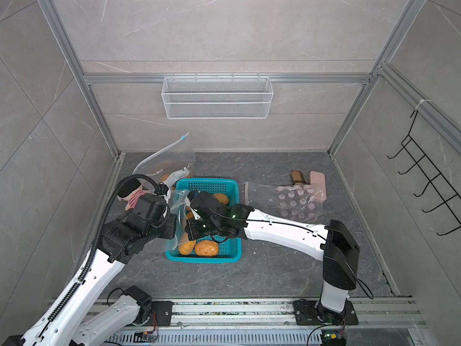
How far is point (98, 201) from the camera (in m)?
1.095
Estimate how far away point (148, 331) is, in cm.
72.9
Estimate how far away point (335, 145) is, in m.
1.219
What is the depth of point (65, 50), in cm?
82.7
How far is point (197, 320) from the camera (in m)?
0.743
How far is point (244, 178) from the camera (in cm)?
112.5
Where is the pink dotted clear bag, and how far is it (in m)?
(301, 202), 0.950 m
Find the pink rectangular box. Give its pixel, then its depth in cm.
(318, 182), 109.2 cm
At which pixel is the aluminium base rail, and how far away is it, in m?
(174, 321), 0.743 m
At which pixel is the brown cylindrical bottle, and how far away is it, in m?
(297, 177), 1.087 m
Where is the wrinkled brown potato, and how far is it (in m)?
(204, 247), 0.839 m
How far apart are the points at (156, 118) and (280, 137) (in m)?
0.650
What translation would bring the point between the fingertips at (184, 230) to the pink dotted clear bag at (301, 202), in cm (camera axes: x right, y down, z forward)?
46.7, -7.0, 17.2
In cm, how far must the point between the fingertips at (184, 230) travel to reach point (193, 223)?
10.3
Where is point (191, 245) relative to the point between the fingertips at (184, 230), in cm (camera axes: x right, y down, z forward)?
1.5, 7.6, 7.7
